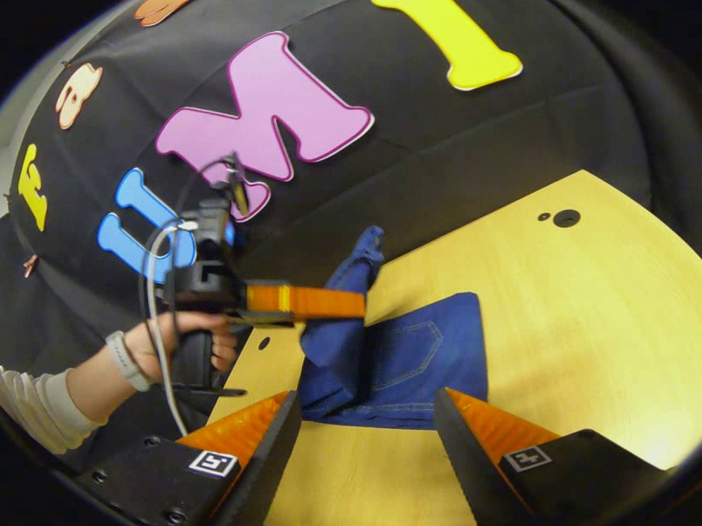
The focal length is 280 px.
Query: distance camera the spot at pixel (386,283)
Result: about 59 cm
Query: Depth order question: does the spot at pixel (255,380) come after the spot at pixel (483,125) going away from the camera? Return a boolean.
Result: true
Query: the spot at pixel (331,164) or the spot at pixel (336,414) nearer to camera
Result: the spot at pixel (336,414)
